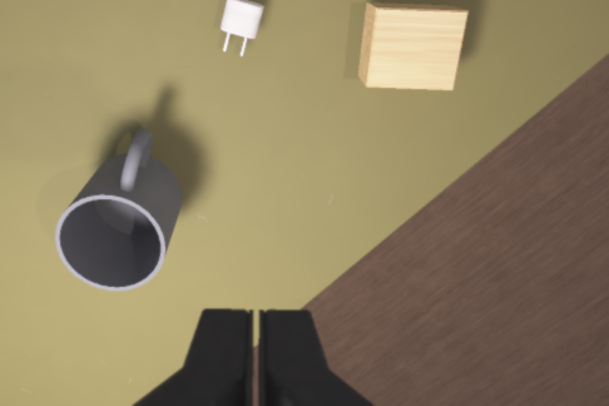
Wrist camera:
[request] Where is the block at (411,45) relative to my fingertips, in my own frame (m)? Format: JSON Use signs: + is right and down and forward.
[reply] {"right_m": 0.102, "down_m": -0.019, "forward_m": 0.270}
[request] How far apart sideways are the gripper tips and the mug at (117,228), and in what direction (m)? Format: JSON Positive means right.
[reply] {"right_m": -0.121}
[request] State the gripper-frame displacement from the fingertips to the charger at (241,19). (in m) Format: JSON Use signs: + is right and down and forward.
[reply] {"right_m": -0.012, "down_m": -0.033, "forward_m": 0.288}
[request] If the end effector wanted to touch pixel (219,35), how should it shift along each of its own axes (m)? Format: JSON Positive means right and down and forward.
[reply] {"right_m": -0.029, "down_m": -0.019, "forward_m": 0.310}
